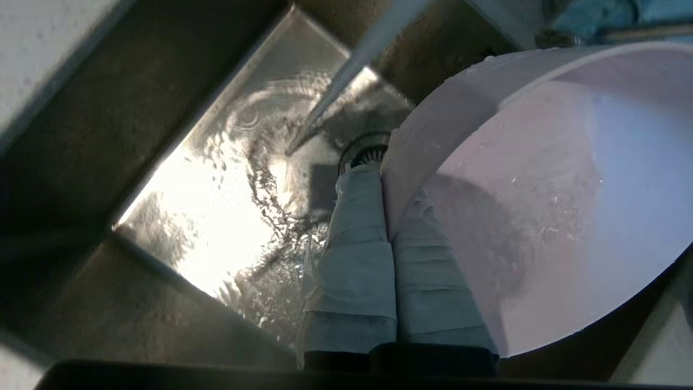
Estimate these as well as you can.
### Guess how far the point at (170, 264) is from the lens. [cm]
Roughly 44.2 centimetres from the viewpoint.

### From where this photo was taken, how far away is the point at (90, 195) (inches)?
Approximately 13.9 inches.

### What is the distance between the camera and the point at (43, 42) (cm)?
Roughly 22.5 centimetres from the viewpoint.

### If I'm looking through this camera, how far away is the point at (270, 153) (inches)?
The camera is 18.5 inches from the point at (270, 153).

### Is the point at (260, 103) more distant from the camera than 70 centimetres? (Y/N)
N

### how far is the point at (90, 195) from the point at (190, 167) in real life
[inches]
Around 4.7 inches, point to point.

